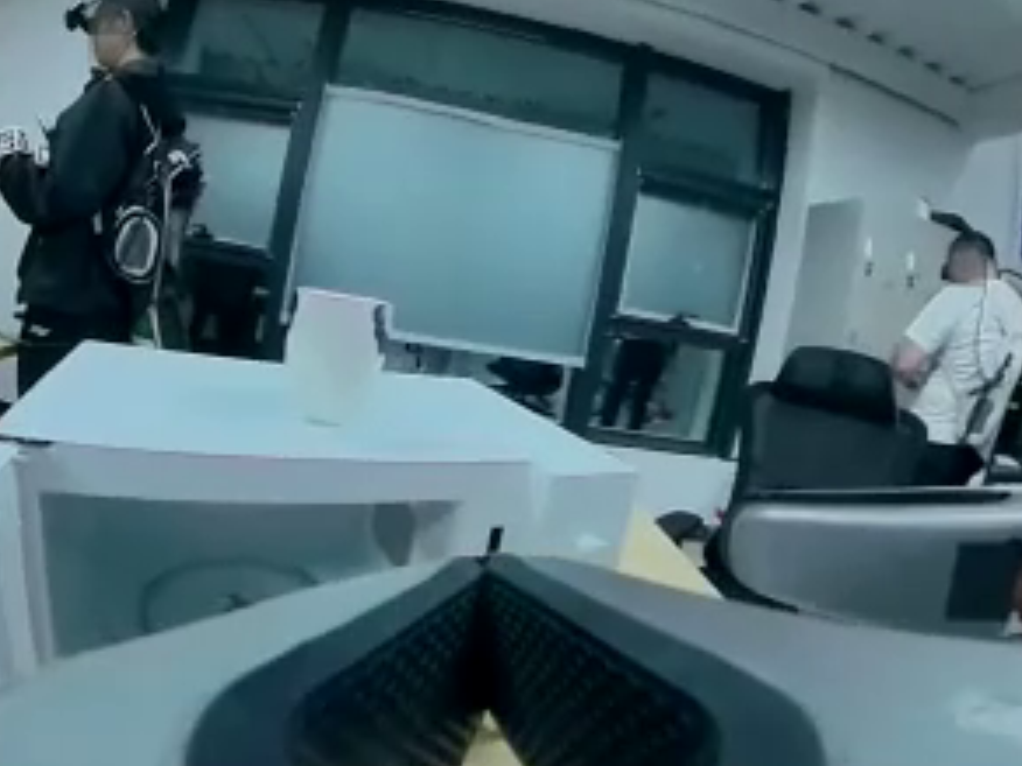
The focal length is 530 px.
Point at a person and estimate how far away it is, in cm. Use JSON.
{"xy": [106, 169], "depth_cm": 108.7}
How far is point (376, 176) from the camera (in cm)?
251.8
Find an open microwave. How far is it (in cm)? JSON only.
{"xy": [264, 526], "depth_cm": 52.8}
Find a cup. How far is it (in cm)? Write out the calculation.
Location: (337, 355)
Endpoints: (285, 355), (383, 355)
Size in the image = 383 - 285 = 98 px
Actual size ~ 7.2 cm
Depth = focal length * actual size / size in the image = 530 * 7.2 / 98 = 38.9 cm
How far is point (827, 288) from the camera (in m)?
2.176
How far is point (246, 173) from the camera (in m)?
2.473
